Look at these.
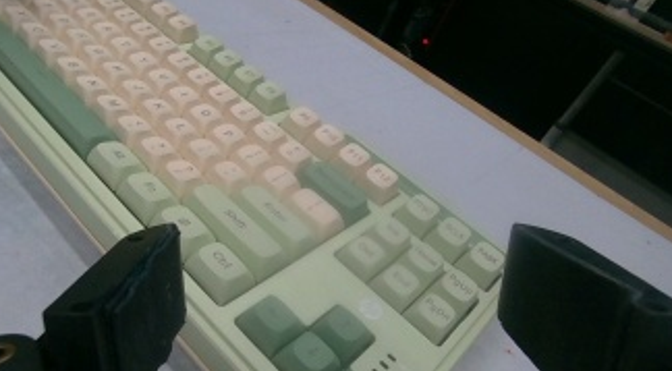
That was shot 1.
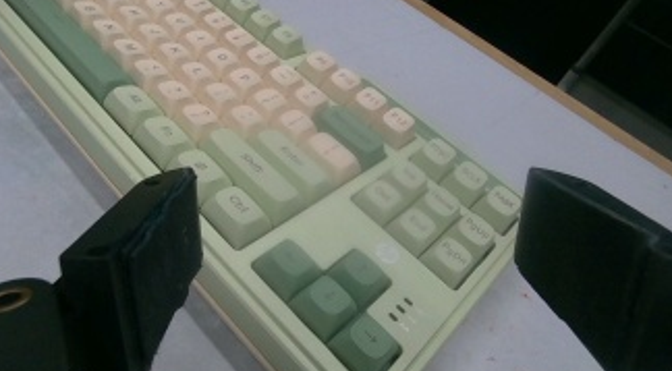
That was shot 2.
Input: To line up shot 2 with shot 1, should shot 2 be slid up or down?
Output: down
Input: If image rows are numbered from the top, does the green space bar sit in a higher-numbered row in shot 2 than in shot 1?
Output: no
